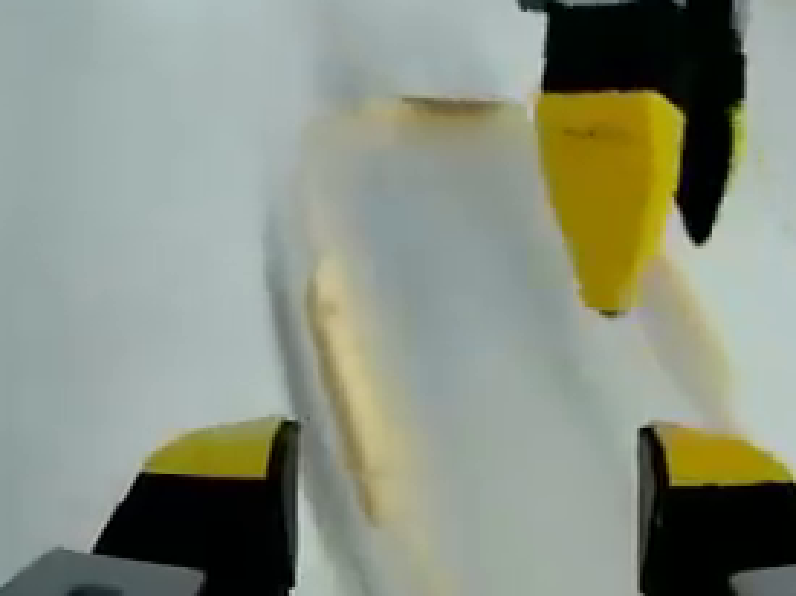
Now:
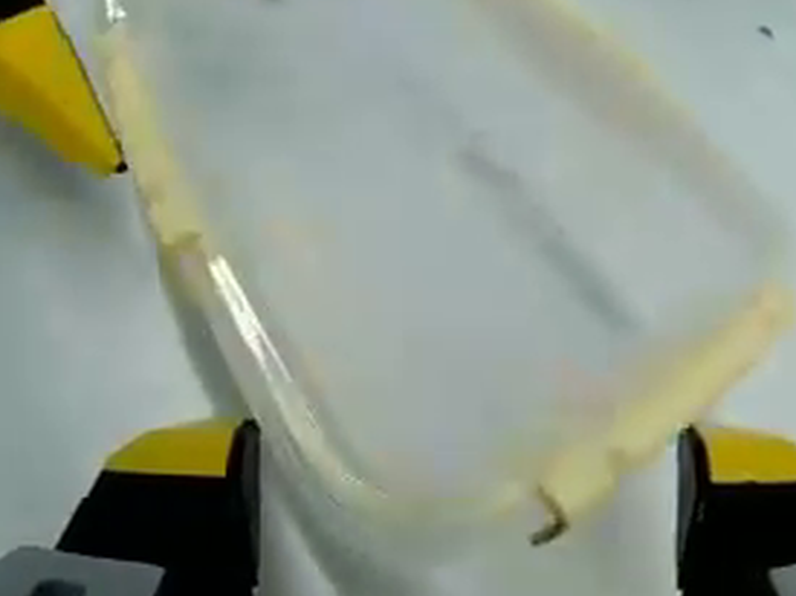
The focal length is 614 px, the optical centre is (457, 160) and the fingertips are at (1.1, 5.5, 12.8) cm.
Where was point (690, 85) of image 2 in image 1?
[747, 309]
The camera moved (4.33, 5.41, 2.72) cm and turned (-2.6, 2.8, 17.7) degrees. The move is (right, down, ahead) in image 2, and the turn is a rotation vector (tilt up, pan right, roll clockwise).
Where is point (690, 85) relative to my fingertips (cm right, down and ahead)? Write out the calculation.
Same point in image 1: (747, 309)
Lens distortion: too large to triangulate
Estimated depth ≈ 28.1 cm
Right of the camera ≈ 11.3 cm
Down from the camera ≈ -3.6 cm
From the fingertips = (right, down, depth) - fingertips = (11.3, -3.6, 28.1) - (1.1, 5.5, 12.8) = (10.2, -9.1, 15.3) cm
If I closed now, would that point be between the fingertips? no
